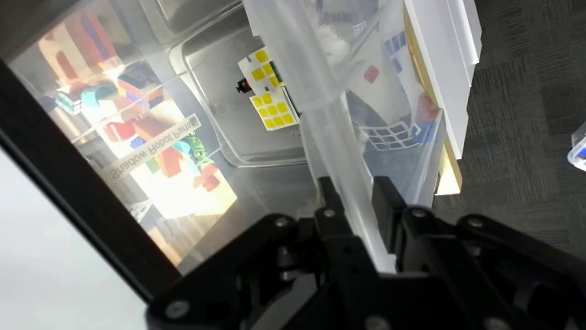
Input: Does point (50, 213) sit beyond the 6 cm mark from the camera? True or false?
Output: True
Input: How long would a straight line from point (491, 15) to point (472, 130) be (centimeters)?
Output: 44.2 cm
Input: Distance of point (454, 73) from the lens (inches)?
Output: 23.8 in
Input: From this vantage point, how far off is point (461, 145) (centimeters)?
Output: 54.3 cm
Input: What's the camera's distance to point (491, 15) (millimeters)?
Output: 1134 mm
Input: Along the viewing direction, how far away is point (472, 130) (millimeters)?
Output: 1381 mm
